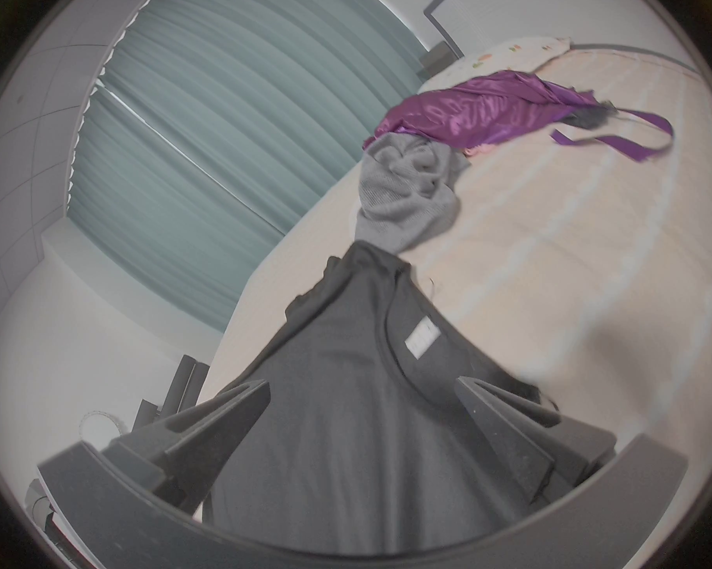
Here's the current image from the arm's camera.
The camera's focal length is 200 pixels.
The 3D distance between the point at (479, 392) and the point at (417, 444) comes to 86 mm.
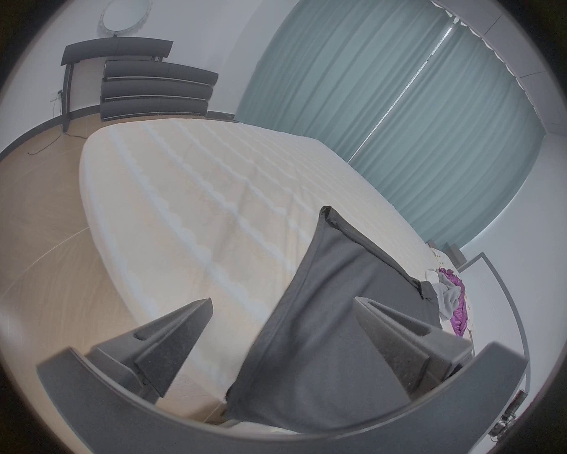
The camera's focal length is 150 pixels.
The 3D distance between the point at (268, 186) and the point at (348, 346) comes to 304 mm.
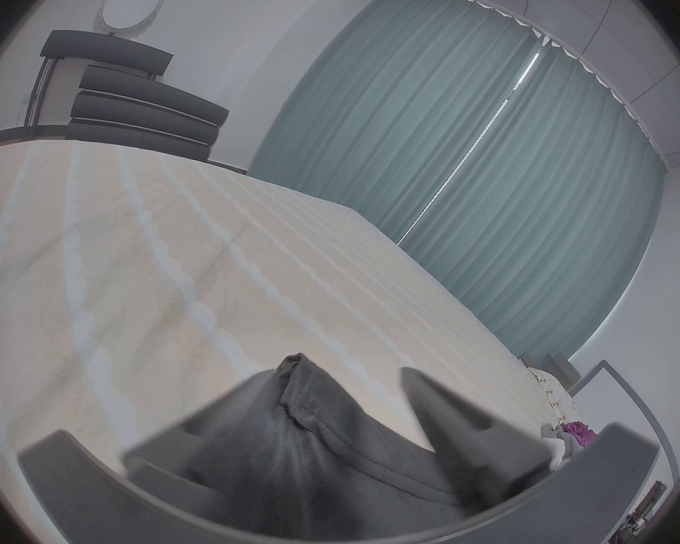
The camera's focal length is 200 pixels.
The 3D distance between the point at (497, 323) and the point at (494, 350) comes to 794 mm.
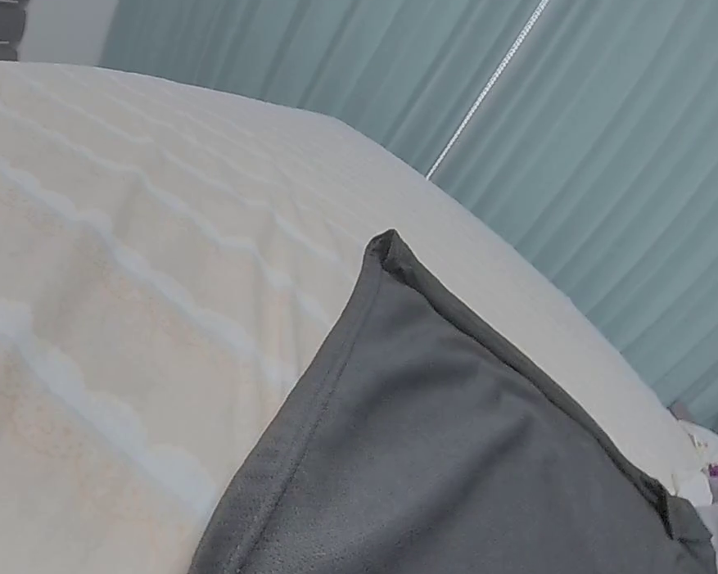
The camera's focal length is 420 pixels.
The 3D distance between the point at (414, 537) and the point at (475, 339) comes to 210 mm.
